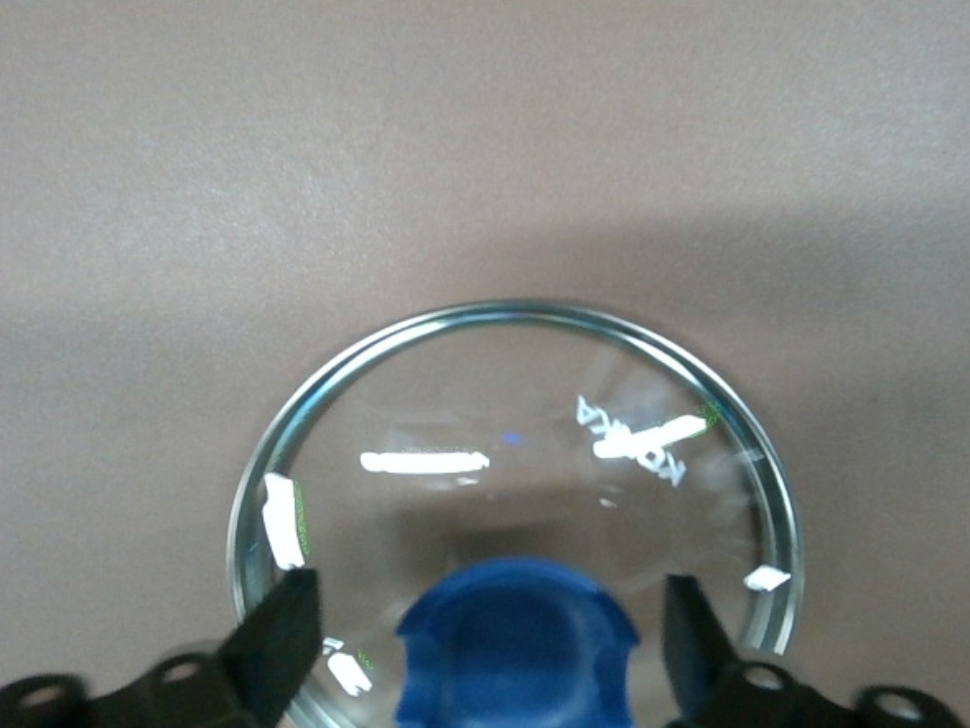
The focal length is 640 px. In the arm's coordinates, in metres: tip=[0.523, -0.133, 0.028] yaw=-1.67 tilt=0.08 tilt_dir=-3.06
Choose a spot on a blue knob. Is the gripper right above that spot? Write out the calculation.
Blue knob: pixel (517, 658)
Where the gripper would land: (492, 615)
Offset right in the image ~ 0.007 m
Offset up in the image ~ -0.003 m
Image right, in the arm's axes = (cos(yaw), sin(yaw)) = (cos(-1.67), sin(-1.67)) = (-0.099, -0.995)
Image up, in the arm's axes = (-sin(yaw), cos(yaw)) = (0.995, -0.099)
Move = offset right * image right + offset up * image up = 0.007 * (-0.099, -0.995) + (-0.003) * (0.995, -0.099) = (-0.004, -0.007) m
Target = tip + move = (0.523, -0.133) + (-0.004, -0.007) = (0.519, -0.140) m
Length of the move = sqrt((-0.004)**2 + (-0.007)**2) = 0.008 m
Lined up (within 0.02 m)? 0.008 < 0.02, so yes
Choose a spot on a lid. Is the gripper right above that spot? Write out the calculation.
Lid: pixel (529, 466)
Where the gripper would land: (492, 615)
Offset right in the image ~ 0.011 m
Offset up in the image ~ 0.029 m
Image right, in the arm's axes = (cos(yaw), sin(yaw)) = (cos(-1.67), sin(-1.67)) = (-0.099, -0.995)
Image up, in the arm's axes = (-sin(yaw), cos(yaw)) = (0.995, -0.099)
Move = offset right * image right + offset up * image up = 0.011 * (-0.099, -0.995) + 0.029 * (0.995, -0.099) = (0.028, -0.014) m
Target = tip + move = (0.523, -0.133) + (0.028, -0.014) = (0.551, -0.147) m
Length of the move = sqrt(0.028**2 + (-0.014)**2) = 0.031 m
Lined up (within 0.02 m)? 0.031 >= 0.02, so no
